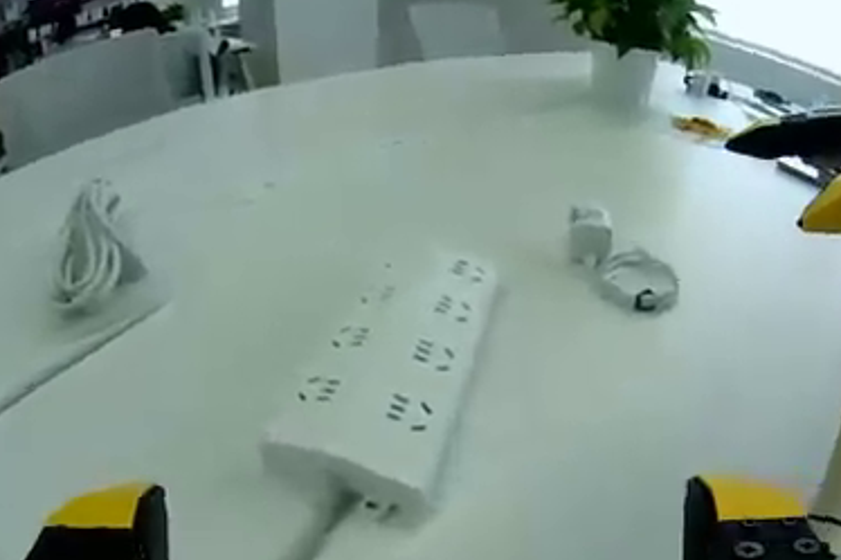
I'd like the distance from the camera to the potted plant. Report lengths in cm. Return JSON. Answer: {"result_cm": 74.8}
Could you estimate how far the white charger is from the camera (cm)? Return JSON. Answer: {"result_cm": 38.1}
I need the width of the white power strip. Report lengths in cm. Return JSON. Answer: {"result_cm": 9.0}
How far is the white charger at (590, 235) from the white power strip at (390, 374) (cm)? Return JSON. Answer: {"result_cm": 22.2}
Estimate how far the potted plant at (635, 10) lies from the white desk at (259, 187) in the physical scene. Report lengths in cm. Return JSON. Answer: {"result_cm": 75.8}
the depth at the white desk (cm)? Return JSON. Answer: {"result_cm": 54.1}
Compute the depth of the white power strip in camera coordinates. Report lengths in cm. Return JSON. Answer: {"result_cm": 25.4}
